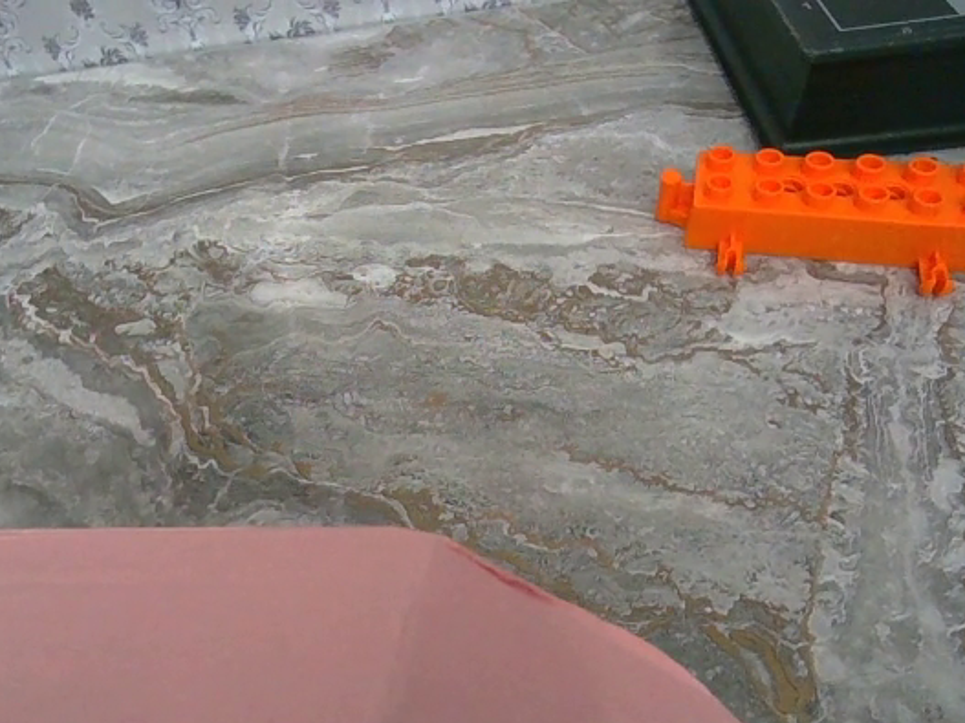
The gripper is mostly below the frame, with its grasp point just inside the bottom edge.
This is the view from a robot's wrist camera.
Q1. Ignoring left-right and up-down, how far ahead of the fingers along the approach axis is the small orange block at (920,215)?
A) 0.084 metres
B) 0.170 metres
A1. B

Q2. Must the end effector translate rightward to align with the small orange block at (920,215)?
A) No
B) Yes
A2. B

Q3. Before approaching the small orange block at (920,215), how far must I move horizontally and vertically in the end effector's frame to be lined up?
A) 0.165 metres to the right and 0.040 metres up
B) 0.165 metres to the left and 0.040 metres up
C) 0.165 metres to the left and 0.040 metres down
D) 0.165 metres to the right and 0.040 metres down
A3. A

